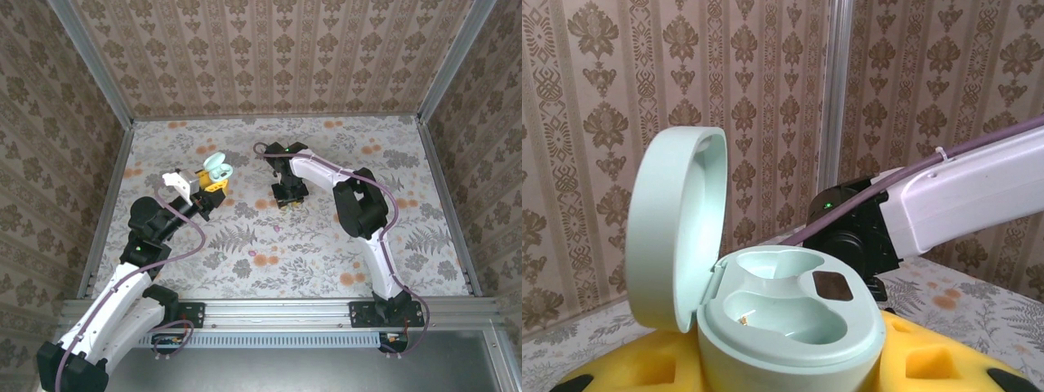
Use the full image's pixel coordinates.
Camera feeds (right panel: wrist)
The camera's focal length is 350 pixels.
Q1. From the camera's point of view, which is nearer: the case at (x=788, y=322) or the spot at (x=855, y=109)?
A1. The case at (x=788, y=322).

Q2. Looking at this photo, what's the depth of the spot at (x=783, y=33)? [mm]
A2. 768 mm.

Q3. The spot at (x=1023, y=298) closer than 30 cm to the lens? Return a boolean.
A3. False

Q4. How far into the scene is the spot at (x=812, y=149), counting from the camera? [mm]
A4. 947 mm.

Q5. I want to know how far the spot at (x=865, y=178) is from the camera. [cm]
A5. 29.9 cm.

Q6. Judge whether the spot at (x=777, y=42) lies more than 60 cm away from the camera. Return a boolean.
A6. True

